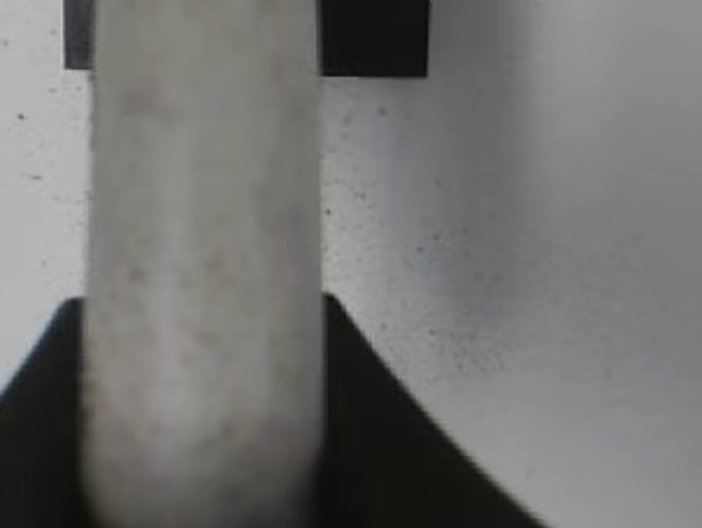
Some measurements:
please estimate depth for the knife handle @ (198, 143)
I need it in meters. The knife handle @ (198, 143) sits about 0.076 m away.
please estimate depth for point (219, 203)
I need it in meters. Point (219, 203) sits about 0.077 m away.
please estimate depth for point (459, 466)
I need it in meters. Point (459, 466) sits about 0.089 m away.
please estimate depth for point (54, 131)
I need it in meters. Point (54, 131) sits about 0.248 m away.
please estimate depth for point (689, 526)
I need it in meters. Point (689, 526) sits about 0.280 m away.
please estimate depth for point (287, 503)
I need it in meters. Point (287, 503) sits about 0.082 m away.
